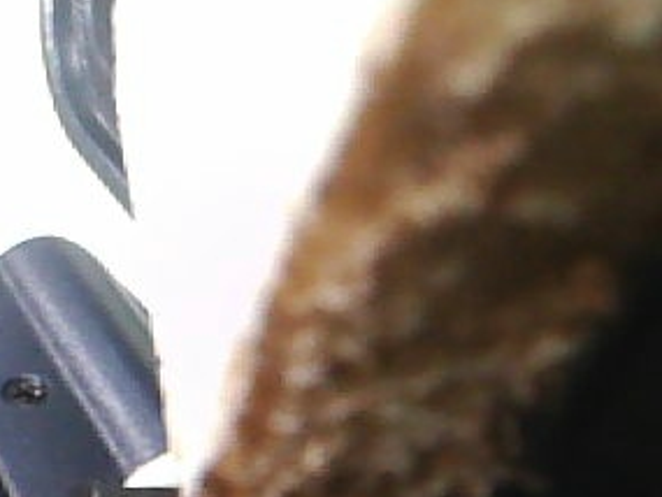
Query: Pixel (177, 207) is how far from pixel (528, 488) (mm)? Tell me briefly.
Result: Straight-line distance, pixel (528, 488) to pixel (177, 207): 50 mm.
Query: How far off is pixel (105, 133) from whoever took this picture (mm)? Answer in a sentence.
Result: The depth of pixel (105, 133) is 171 mm.
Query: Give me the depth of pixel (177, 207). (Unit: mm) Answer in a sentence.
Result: The depth at pixel (177, 207) is 77 mm.
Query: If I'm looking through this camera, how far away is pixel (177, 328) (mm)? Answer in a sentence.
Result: From where the picture was taken, pixel (177, 328) is about 74 mm away.
